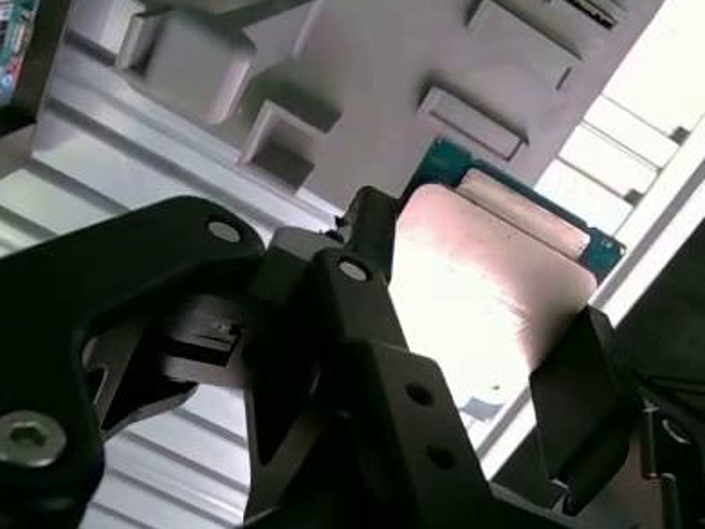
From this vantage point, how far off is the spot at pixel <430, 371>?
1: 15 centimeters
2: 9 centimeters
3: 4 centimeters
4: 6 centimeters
2: 9 centimeters

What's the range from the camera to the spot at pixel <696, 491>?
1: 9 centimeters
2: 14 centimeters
1: 9 centimeters

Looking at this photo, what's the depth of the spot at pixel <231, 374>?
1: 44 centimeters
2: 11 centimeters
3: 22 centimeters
2: 11 centimeters

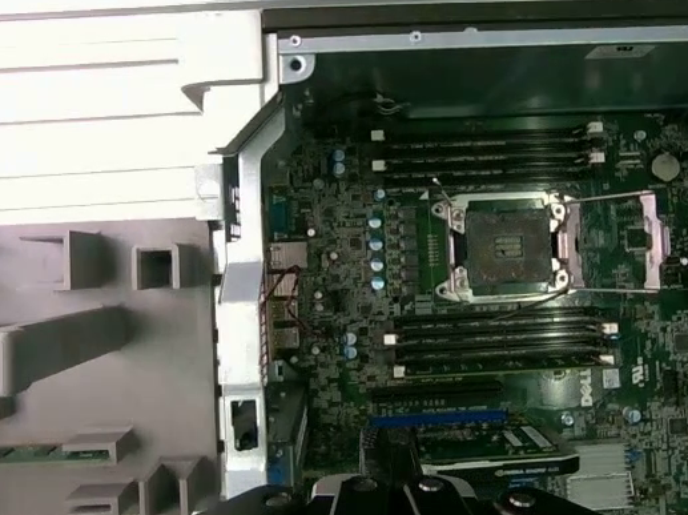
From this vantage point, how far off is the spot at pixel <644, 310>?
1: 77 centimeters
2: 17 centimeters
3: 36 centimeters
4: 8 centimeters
3: 36 centimeters

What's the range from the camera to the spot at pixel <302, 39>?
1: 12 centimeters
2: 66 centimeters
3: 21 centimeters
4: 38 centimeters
3: 21 centimeters

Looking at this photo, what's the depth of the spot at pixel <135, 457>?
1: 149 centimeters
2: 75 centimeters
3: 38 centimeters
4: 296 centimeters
3: 38 centimeters

